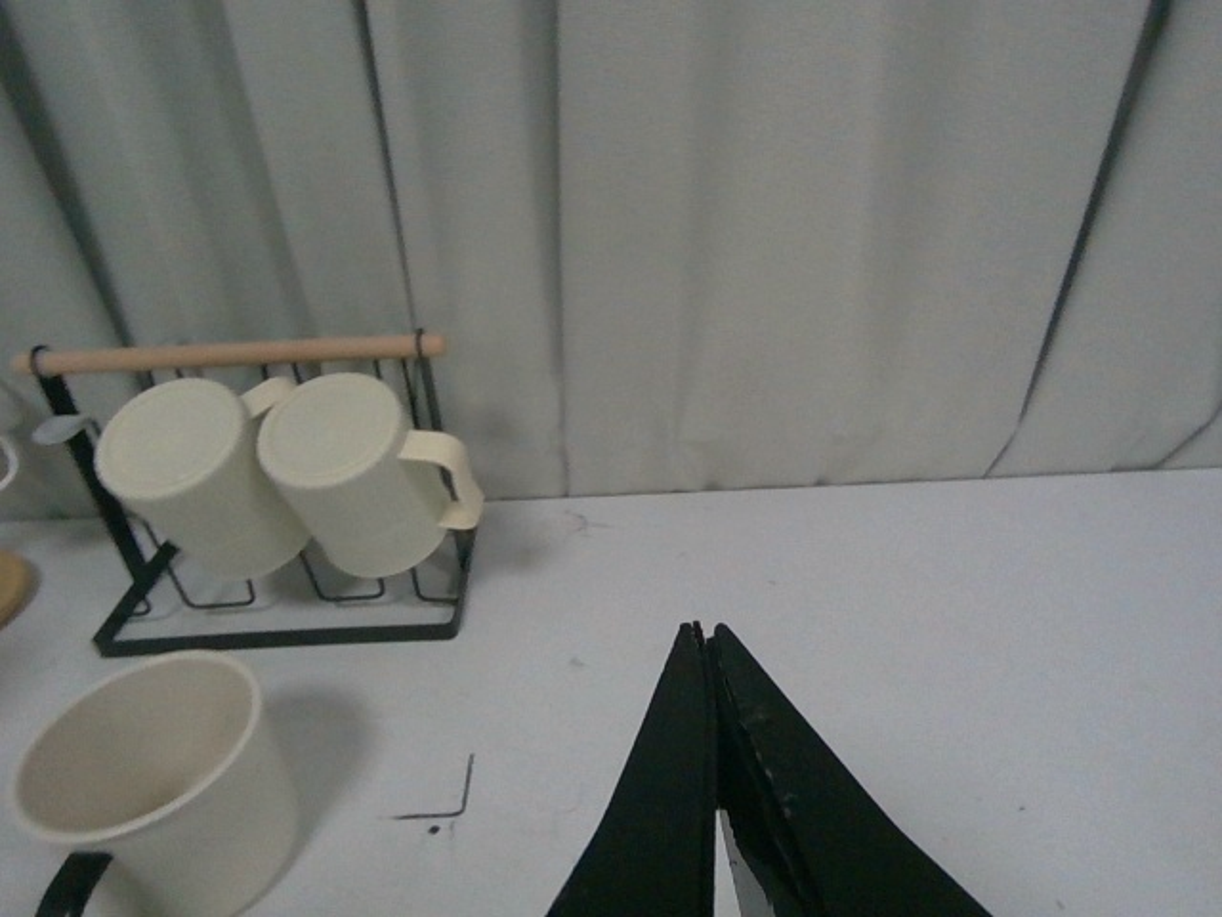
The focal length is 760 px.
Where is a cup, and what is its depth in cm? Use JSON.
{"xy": [340, 449], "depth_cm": 37.9}
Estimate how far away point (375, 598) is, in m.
0.493
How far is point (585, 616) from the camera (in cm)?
49.4
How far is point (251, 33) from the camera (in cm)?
38.1
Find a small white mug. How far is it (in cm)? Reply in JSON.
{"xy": [176, 449], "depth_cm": 37.5}
